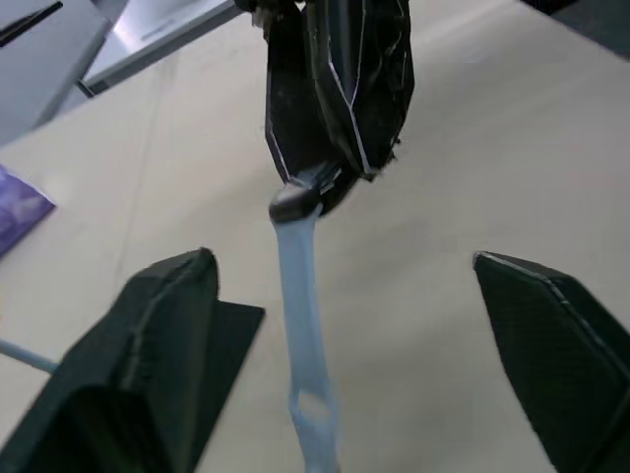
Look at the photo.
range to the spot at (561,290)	7 centimeters
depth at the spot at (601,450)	6 centimeters
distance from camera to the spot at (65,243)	39 centimeters
